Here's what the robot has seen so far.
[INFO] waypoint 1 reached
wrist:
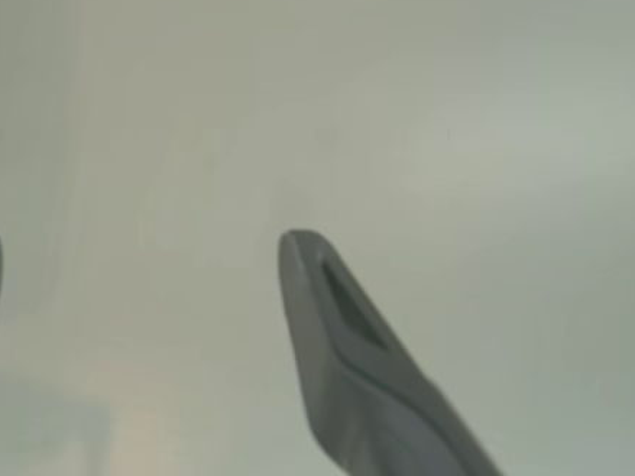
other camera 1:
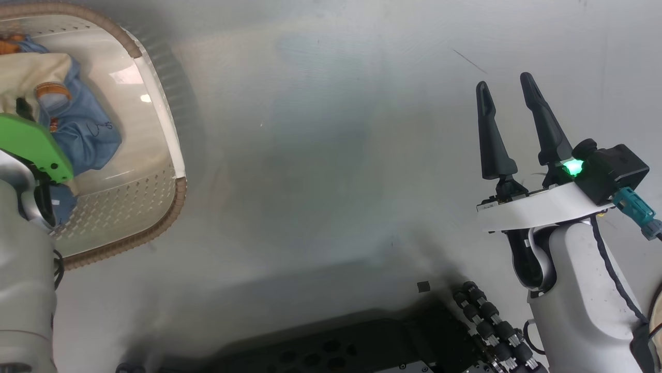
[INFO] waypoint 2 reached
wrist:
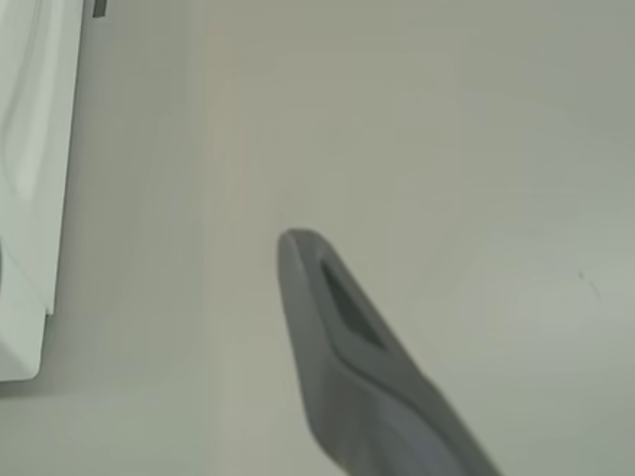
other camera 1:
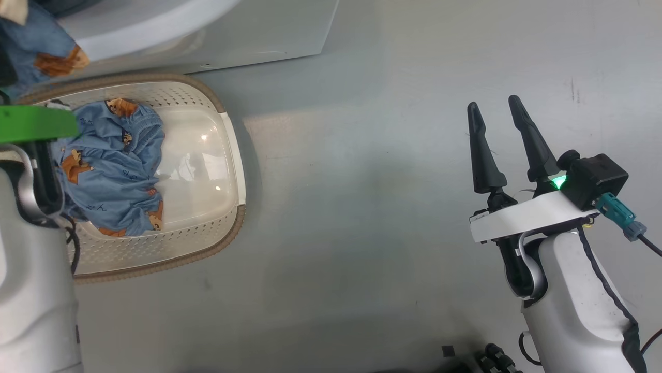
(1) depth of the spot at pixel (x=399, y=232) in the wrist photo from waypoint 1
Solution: 0.376m
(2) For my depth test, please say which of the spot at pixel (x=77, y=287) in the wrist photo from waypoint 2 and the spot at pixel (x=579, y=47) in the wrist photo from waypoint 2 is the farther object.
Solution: The spot at pixel (x=579, y=47) in the wrist photo from waypoint 2
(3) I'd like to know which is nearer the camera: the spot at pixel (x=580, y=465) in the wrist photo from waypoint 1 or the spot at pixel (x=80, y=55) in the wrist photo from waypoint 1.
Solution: The spot at pixel (x=580, y=465) in the wrist photo from waypoint 1
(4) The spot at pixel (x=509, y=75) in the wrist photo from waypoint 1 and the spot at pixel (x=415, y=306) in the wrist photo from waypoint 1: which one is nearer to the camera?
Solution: The spot at pixel (x=415, y=306) in the wrist photo from waypoint 1
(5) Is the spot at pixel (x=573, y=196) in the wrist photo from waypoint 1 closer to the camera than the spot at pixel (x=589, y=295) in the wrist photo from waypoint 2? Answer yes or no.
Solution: Yes
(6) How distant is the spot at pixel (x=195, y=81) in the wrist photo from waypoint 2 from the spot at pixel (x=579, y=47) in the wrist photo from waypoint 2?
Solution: 0.297m
